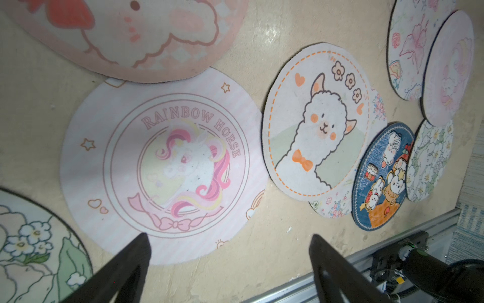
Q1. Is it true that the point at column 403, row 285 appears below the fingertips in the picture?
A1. yes

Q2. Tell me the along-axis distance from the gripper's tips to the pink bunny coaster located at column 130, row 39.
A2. approximately 7.8 centimeters

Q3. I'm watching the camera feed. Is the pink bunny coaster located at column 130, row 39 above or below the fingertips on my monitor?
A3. above

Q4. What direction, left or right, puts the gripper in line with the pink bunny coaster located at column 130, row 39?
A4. left

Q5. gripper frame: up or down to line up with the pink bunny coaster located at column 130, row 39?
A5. up

